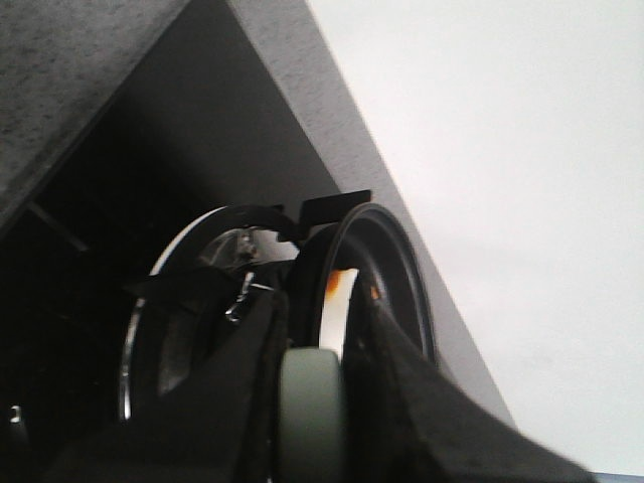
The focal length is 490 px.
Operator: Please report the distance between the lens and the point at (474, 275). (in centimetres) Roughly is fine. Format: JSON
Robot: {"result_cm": 63}
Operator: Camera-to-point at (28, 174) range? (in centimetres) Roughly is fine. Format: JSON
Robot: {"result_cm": 19}
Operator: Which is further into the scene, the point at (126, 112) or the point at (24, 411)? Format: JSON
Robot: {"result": "point at (126, 112)"}
